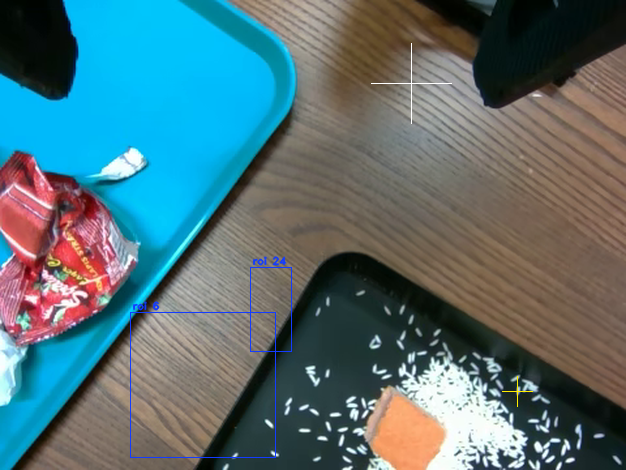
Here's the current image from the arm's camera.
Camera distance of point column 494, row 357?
Close to 0.291 m.
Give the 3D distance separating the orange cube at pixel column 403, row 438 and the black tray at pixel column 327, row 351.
It comes to 0.067 m.
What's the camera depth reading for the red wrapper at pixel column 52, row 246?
Its depth is about 0.261 m.
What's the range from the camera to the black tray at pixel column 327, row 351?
It's roughly 0.285 m from the lens.
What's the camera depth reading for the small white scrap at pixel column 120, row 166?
The camera is 0.290 m from the small white scrap at pixel column 120, row 166.
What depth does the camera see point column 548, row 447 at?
Looks like 0.285 m.
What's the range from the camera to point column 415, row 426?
Estimated at 0.259 m.
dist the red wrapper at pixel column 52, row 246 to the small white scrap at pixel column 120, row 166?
The distance is about 0.071 m.
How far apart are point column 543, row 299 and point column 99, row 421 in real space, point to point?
Straight line: 0.311 m.
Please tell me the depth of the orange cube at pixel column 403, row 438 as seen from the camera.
0.258 m from the camera.
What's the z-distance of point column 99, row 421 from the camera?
The depth is 0.270 m.
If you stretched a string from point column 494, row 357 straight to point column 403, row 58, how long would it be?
It comes to 0.221 m.
